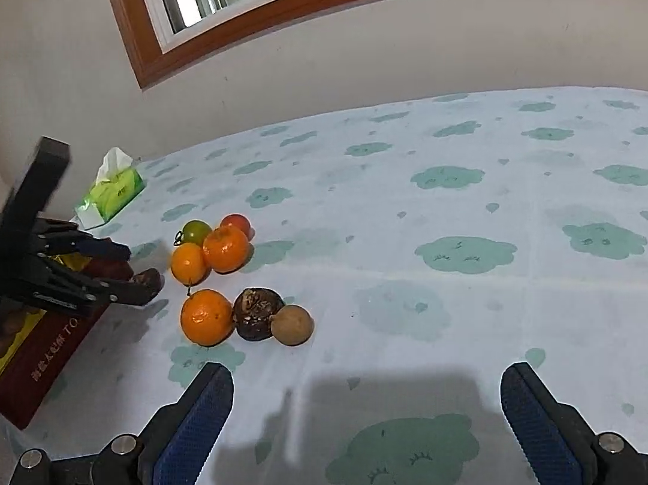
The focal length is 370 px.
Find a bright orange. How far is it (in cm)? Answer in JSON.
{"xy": [207, 324], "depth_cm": 23.0}
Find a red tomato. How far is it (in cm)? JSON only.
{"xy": [240, 222], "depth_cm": 33.7}
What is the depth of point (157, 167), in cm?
76.5
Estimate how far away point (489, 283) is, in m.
0.23
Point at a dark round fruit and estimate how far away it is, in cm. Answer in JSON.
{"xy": [253, 308], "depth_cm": 23.1}
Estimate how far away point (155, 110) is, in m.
1.03
